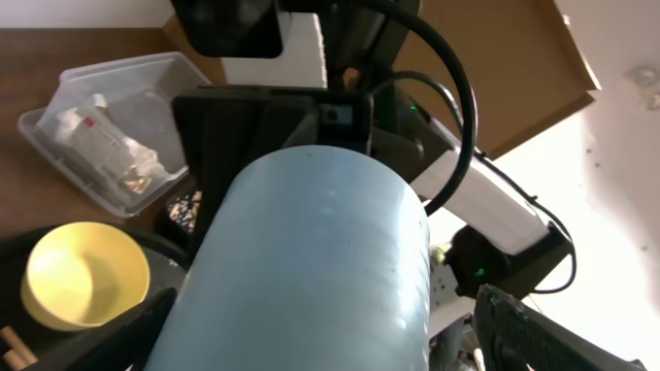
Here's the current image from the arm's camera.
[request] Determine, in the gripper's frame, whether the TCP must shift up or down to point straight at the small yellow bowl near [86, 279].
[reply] Down.
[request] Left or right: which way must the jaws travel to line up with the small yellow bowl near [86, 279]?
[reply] Left.
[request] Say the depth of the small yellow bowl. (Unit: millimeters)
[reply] 391 mm.
